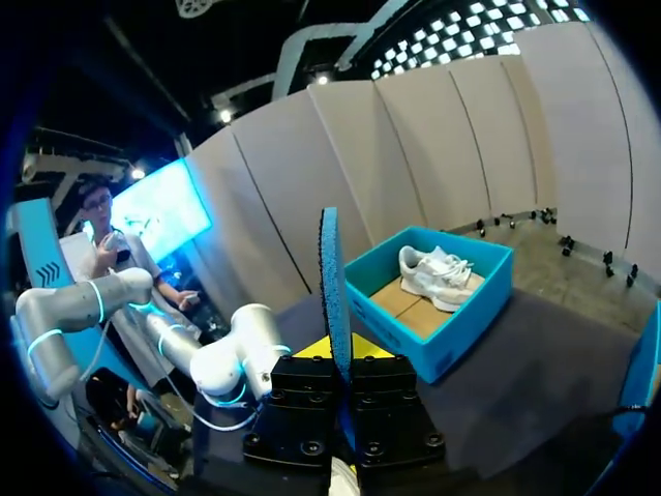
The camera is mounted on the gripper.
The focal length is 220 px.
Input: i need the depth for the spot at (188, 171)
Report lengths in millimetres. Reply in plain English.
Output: The distance between the lens and the spot at (188, 171) is 1405 mm.
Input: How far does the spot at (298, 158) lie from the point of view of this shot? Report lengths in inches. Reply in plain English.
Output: Relative to the camera, the spot at (298, 158) sits at a depth of 62.8 in.
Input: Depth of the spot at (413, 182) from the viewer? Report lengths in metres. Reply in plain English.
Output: The camera is separated from the spot at (413, 182) by 2.062 m.
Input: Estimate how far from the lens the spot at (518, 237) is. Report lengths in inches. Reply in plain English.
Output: The range from the camera to the spot at (518, 237) is 62.4 in.
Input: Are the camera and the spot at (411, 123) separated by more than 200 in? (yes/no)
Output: No
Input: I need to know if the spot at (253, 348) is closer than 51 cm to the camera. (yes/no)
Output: Yes
